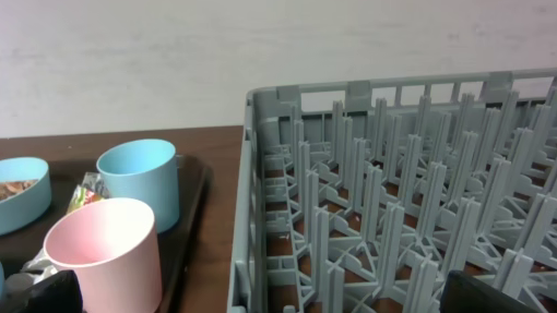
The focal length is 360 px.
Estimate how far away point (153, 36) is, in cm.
55.8
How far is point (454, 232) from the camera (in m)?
0.27
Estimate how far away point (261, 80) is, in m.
0.58
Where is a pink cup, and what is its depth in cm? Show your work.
Pixel: (99, 243)
Edges: (82, 207), (154, 311)
Span in the image = sqrt((154 - 82)^2 + (311 - 207)^2) = 126 px
Physical span: about 10.0 cm
Distance from the camera = focal length * physical span / span in the image = 360 * 10.0 / 126 = 28.6 cm
